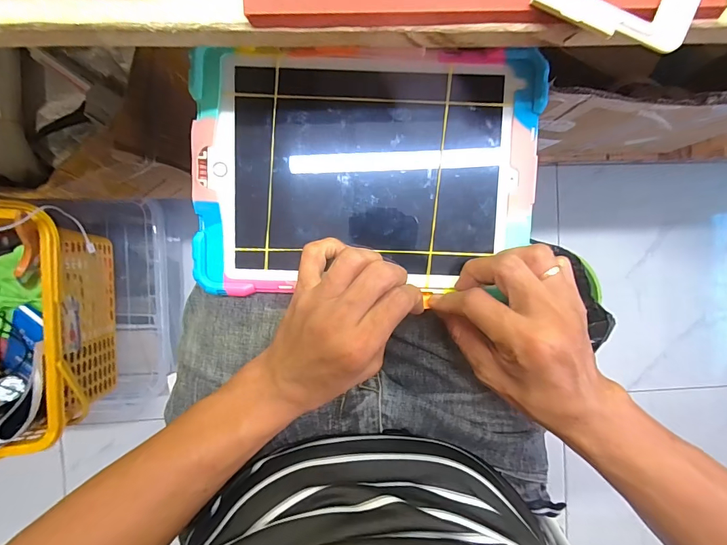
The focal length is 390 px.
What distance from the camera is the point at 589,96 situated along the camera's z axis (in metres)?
0.480

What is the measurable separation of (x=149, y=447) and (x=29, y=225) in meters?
0.438

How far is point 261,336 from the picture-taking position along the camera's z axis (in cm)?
31.6

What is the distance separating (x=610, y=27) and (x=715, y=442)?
1234 mm

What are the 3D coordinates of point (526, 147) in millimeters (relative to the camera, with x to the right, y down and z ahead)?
(121, -93, 287)

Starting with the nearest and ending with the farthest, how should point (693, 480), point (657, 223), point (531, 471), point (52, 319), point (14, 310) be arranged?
point (693, 480), point (531, 471), point (52, 319), point (14, 310), point (657, 223)

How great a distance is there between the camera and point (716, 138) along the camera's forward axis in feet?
2.443

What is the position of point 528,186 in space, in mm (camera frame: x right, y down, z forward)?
(124, -65, 291)

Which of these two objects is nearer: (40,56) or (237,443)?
(237,443)

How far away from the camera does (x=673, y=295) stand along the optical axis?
0.922 meters

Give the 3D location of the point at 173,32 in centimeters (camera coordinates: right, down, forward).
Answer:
(-9.7, -12.2, 19.6)

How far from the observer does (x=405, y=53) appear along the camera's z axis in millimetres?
278

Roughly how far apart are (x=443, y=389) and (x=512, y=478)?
10.1 centimetres

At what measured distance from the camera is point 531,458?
13.68 inches

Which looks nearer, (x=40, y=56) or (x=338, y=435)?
(x=338, y=435)

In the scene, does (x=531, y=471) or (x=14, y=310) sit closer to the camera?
(x=531, y=471)

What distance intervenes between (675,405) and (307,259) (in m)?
1.178

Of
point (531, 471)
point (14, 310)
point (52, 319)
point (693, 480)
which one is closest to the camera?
point (693, 480)

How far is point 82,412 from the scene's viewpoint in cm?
61.4

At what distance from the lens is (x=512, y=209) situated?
0.966ft

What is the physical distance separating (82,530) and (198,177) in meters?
0.241

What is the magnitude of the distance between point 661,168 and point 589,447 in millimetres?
887

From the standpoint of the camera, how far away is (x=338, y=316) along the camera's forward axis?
24.4cm
